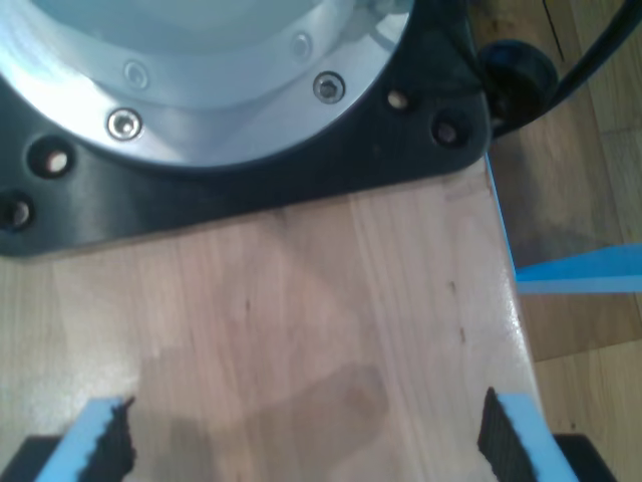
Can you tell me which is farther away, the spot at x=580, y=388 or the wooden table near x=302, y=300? Looks like the spot at x=580, y=388.
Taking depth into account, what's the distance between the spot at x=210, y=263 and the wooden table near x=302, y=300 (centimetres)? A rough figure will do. My estimate is 3 centimetres.
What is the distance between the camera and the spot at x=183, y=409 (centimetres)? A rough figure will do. That's 17 centimetres.
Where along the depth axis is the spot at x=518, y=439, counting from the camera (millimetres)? Its depth is about 107 millimetres.
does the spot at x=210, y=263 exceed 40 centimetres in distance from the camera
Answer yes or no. No.
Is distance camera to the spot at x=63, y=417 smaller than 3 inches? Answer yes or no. No.
